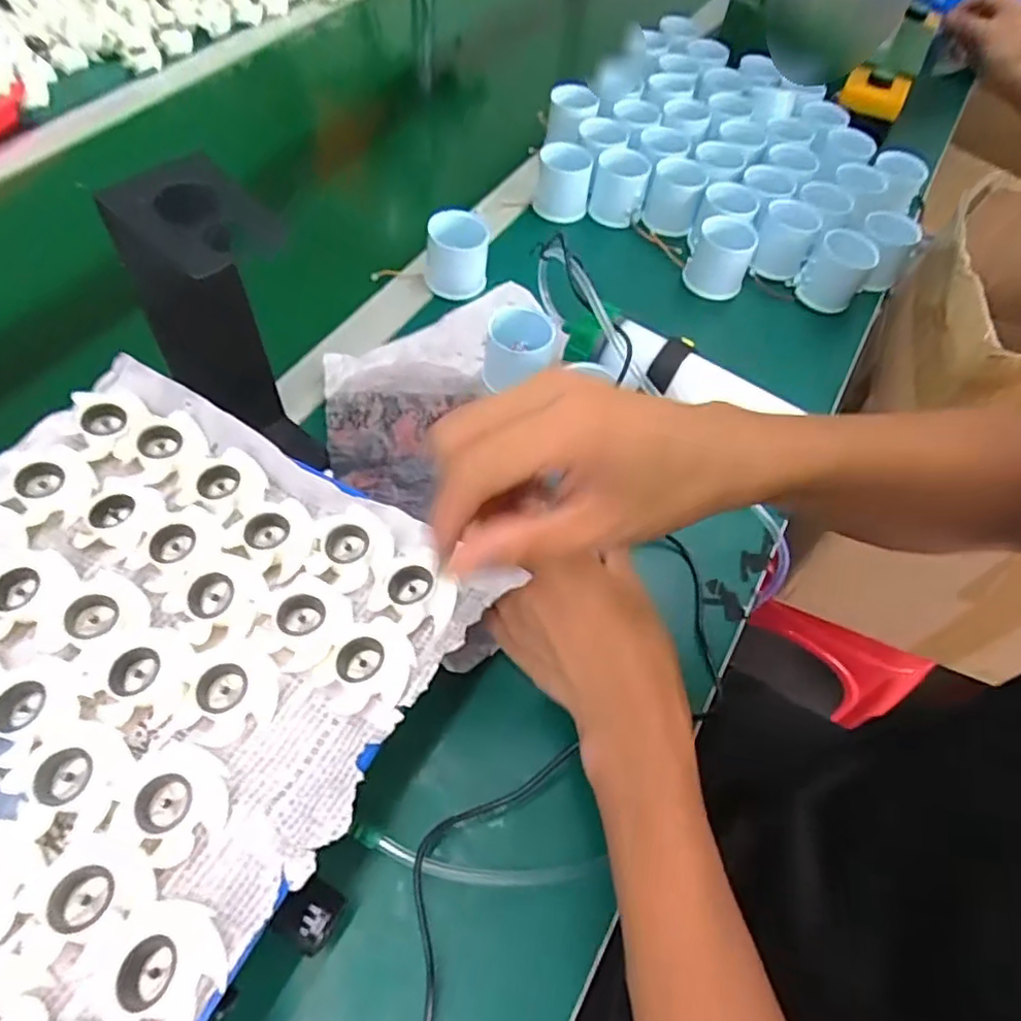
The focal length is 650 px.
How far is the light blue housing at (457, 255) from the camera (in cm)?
57.1
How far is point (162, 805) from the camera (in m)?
0.259
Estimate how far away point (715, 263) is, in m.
0.569
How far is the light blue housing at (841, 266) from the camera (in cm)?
60.1
